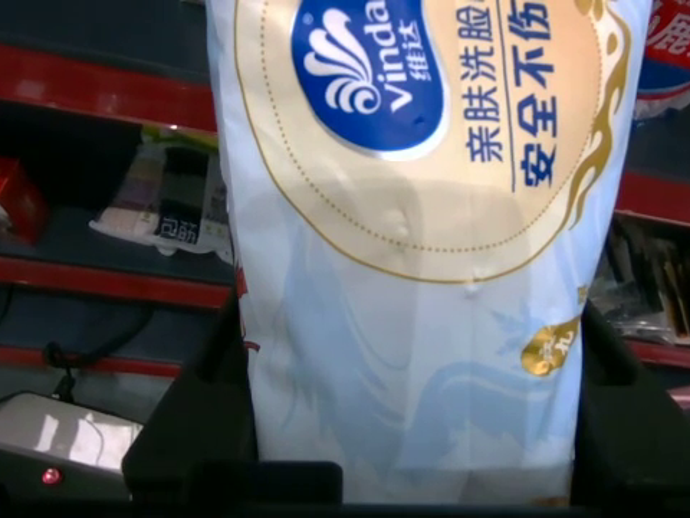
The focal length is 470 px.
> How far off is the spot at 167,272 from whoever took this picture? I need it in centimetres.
About 72.5 cm from the camera.
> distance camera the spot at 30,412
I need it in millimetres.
855 mm from the camera.
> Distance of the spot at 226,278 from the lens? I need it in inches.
Somewhere near 29.0 in.
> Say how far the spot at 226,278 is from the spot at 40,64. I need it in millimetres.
It's about 425 mm.
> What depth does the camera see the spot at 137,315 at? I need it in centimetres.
Estimated at 105.5 cm.
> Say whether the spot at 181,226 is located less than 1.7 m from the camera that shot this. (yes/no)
yes
